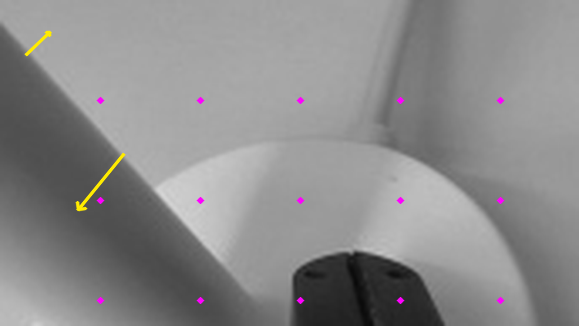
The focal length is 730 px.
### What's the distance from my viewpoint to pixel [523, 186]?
15.3 centimetres

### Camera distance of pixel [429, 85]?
17.9 centimetres

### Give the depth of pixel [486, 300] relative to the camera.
11.1 centimetres

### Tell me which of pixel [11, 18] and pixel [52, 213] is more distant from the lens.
pixel [11, 18]

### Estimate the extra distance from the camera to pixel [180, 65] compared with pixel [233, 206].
7.7 centimetres

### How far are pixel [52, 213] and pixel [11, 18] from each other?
22.5 centimetres

